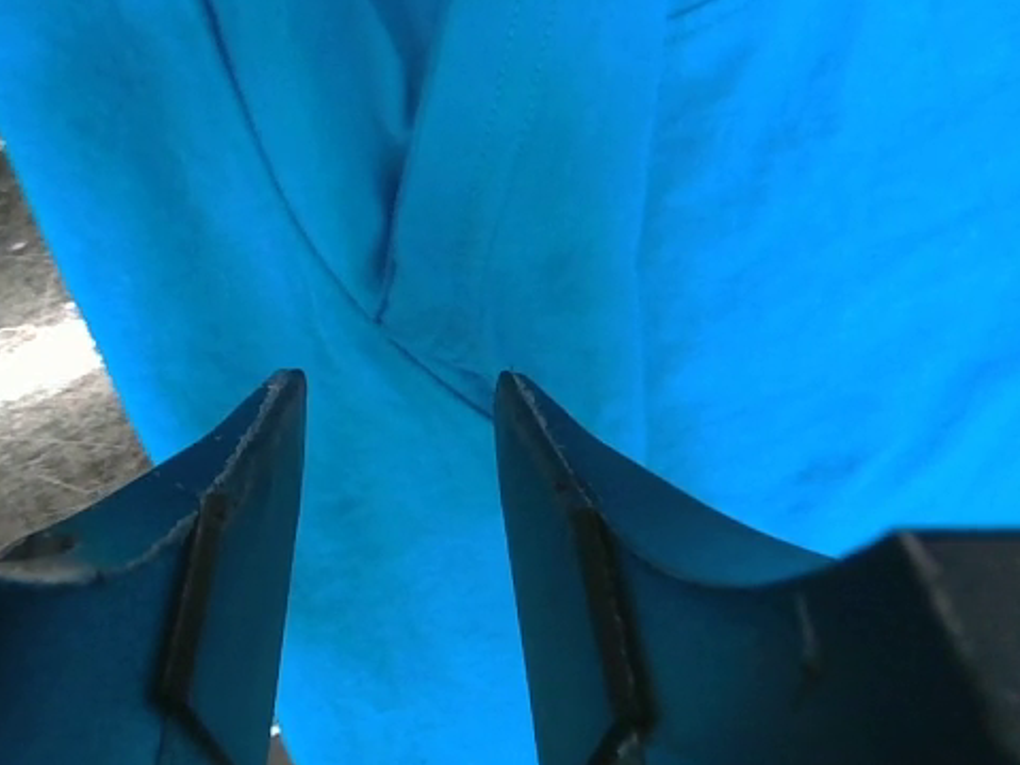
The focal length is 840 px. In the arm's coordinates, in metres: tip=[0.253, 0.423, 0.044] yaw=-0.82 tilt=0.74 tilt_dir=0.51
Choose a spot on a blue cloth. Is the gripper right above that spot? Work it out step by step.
Blue cloth: at (646, 86)
Where the gripper would land: (373, 358)
Error right in the image ≈ 0.058 m
Error up in the image ≈ 0.055 m
Image right, in the arm's axes = (cos(yaw), sin(yaw)) = (cos(-0.82), sin(-0.82)) = (0.682, -0.731)
Image up, in the arm's axes = (-sin(yaw), cos(yaw)) = (0.731, 0.682)
Move = error right × image right + error up × image up = 0.058 × (0.682, -0.731) + 0.055 × (0.731, 0.682) = (0.080, -0.005) m
Target = tip + move = (0.253, 0.423) + (0.080, -0.005) = (0.333, 0.418) m
Distance to move = √(0.080² + (-0.005)²) = 0.080 m
Lined up (within 0.02 m)? 0.080 ≥ 0.02, so no
